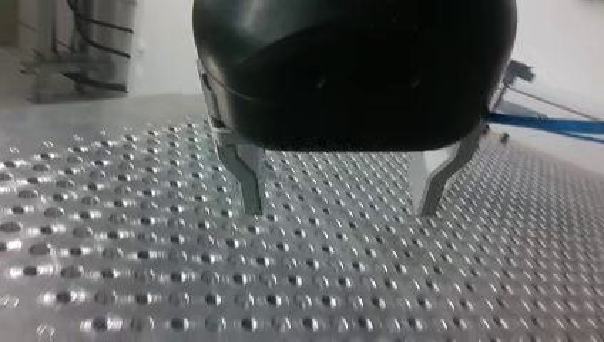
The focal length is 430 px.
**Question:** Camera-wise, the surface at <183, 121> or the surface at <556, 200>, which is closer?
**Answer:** The surface at <183, 121>

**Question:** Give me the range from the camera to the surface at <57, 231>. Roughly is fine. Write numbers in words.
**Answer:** One hundred ninety-nine millimetres

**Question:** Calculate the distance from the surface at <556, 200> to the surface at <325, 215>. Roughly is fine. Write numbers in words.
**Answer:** Three hundred seven millimetres

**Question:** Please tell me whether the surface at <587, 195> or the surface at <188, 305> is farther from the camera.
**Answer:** The surface at <587, 195>

